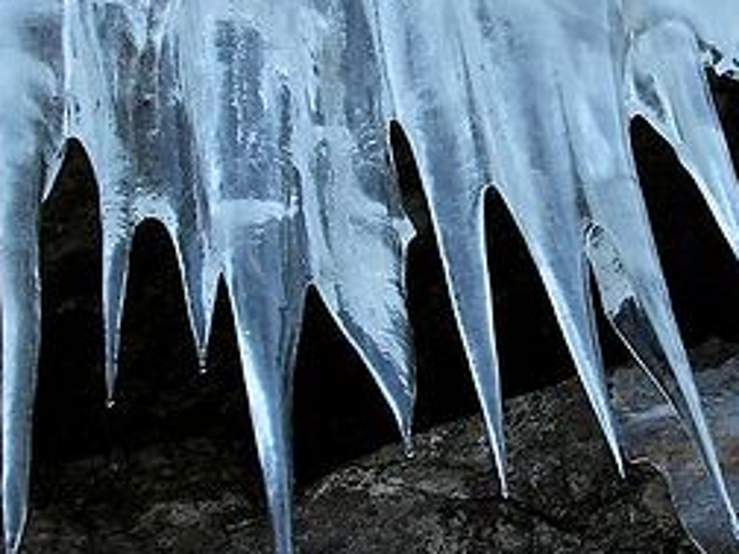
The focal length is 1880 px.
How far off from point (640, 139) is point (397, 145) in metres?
0.26

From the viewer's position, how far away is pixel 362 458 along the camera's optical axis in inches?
66.6

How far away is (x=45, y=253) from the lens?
1658 mm

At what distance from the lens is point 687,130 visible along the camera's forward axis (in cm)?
145

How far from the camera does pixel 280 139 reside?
1358 mm

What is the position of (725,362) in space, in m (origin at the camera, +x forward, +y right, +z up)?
(1.74, 0.33, -0.08)

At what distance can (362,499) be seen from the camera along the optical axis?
1.63 metres

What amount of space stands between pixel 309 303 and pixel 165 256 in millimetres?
135

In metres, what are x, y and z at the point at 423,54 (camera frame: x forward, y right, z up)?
(1.39, 0.04, 0.17)

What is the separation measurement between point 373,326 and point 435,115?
16 cm

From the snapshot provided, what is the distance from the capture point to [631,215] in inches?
53.6

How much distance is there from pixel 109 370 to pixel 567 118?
0.38 metres

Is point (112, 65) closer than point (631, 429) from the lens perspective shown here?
Yes

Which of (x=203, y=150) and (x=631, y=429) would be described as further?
(x=631, y=429)

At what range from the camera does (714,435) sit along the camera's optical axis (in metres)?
1.58

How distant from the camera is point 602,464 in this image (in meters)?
1.64

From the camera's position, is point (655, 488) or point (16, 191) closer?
point (16, 191)

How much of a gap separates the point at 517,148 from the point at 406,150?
0.29 m

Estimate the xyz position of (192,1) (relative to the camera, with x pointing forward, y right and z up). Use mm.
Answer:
(1370, -129, 201)

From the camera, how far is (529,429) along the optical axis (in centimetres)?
170

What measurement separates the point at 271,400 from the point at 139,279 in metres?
0.48
